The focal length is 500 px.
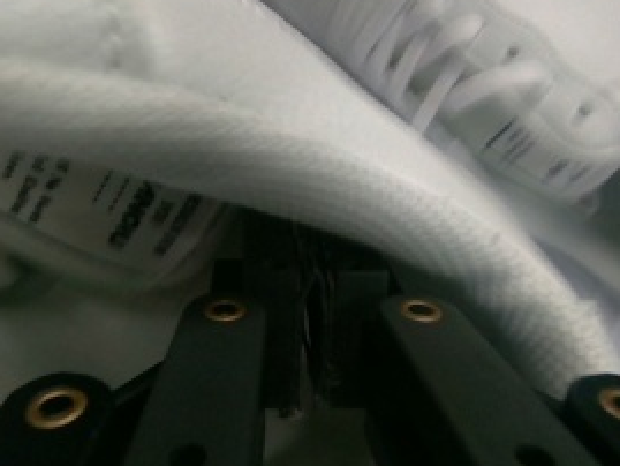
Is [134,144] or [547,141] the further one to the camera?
[547,141]

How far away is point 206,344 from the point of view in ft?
0.225

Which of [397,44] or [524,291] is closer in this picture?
[524,291]

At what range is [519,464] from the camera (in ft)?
0.173

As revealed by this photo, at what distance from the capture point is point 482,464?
52 mm

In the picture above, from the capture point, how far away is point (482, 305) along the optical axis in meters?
0.092

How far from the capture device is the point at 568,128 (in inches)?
6.80

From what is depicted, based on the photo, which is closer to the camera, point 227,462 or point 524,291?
point 227,462

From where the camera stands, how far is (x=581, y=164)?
0.176 m

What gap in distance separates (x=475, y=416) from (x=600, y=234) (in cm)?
19.0

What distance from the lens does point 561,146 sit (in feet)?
0.573

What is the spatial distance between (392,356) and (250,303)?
0.076ft

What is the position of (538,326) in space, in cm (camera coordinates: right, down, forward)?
(3.8, 1.6, 8.8)

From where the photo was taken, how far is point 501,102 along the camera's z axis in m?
0.178

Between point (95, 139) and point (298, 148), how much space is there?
0.032 metres

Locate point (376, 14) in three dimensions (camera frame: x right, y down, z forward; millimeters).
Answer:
(26, -86, 201)

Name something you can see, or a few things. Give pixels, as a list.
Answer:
- padded collar (123, 93)
